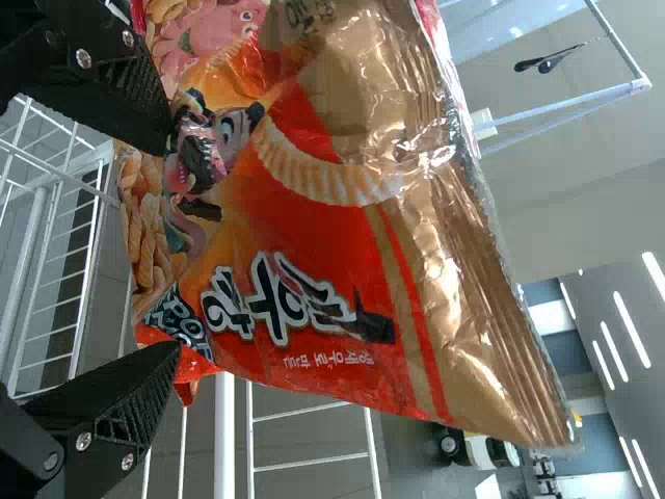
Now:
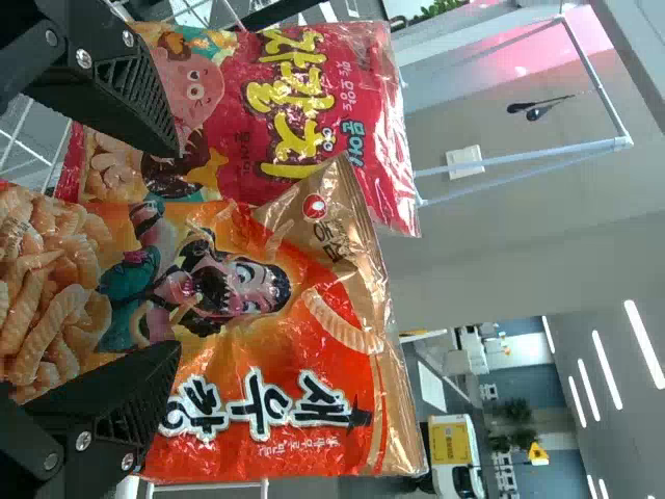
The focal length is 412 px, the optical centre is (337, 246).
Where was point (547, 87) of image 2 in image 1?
[552, 40]
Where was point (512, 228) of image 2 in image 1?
[531, 186]
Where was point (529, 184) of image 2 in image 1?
[543, 140]
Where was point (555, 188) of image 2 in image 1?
[570, 142]
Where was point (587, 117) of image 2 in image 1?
[597, 67]
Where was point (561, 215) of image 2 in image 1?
[580, 168]
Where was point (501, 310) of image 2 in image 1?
[524, 273]
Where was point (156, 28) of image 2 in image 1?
out of view
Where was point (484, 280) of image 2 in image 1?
[506, 243]
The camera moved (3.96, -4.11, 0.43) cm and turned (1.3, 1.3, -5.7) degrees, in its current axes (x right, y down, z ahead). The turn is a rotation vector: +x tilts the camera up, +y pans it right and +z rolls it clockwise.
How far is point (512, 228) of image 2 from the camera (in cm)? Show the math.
Same point in image 1: (531, 186)
Lens distortion: small
Without the rotation = (531, 186) rotated by (-1.3, -1.3, 5.7) degrees = (524, 215)
Disparity in y = 215 − 228 = -13 px
Pixels from centre = 215 − 246 = -31 px
Depth = (focal length × move down − pixels from centre × move ahead) / disparity = (412 × (-4.11) − (-31) × 0.43) / (-13) = (-1693.32 − (-13.33)) / (-13) = -1679.99 / (-13) = 129.2 cm
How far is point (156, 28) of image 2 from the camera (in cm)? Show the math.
Same point in image 1: out of view, so can't triangulate
Depth by eye ≈ 27.2 cm
